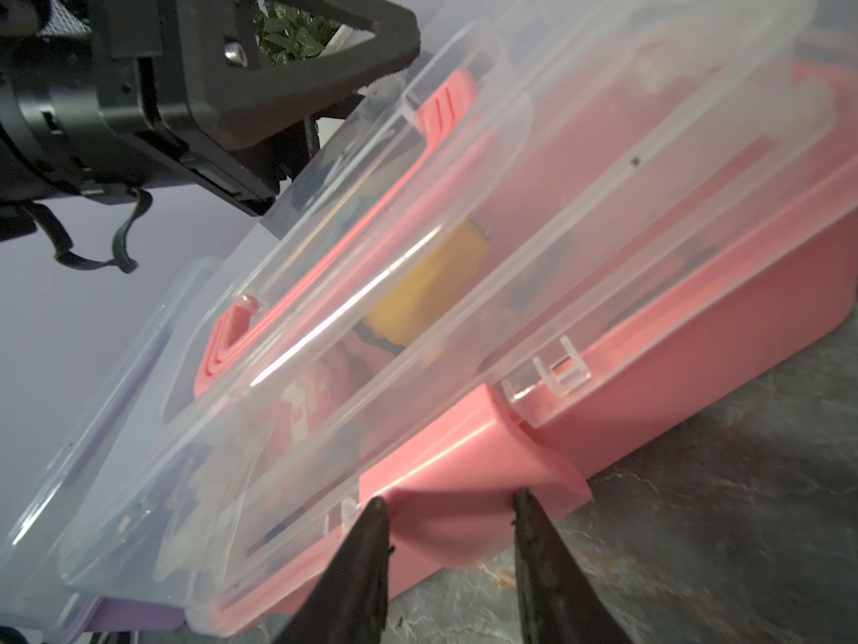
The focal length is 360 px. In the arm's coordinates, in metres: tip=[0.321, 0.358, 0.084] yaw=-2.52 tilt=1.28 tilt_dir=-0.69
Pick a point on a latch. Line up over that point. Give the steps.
Latch: pixel (461, 446)
Going straight down, the gripper lands at: (449, 521)
Gap right in the picture ≈ 0.016 m
Gap up in the picture ≈ 0.010 m
Picture right, in the arm's axes = (cos(yaw), sin(yaw)) = (cos(-2.52), sin(-2.52)) = (-0.813, -0.582)
Picture up, in the arm's axes = (-sin(yaw), cos(yaw)) = (0.582, -0.813)
Move = gap right * picture right + gap up * picture up = 0.016 * (-0.813, -0.582) + 0.010 * (0.582, -0.813) = (-0.007, -0.017) m
Goal = tip + move = (0.321, 0.358) + (-0.007, -0.017) = (0.314, 0.341) m
Distance to move = sqrt((-0.007)^2 + (-0.017)^2) = 0.018 m
Lined up before moving (within 0.02 m)? 0.018 < 0.02, so yes
